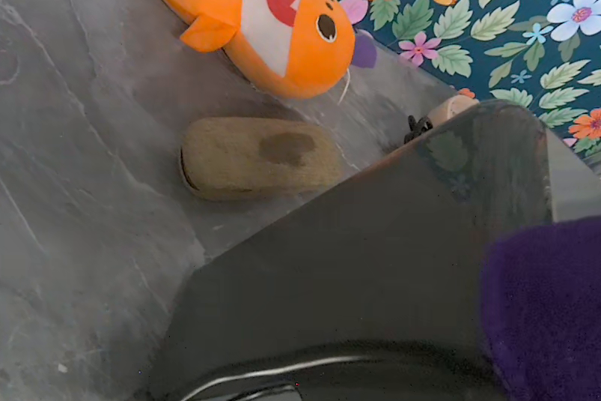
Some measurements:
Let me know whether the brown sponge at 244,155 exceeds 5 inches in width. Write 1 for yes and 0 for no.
0
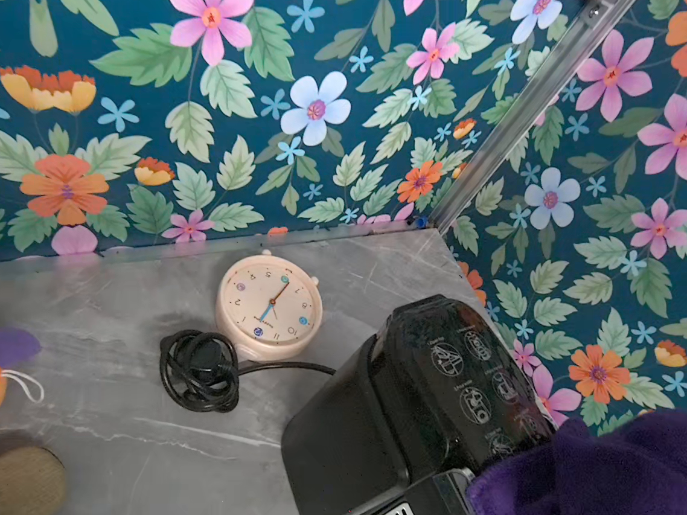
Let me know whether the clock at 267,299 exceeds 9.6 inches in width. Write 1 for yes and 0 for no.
0
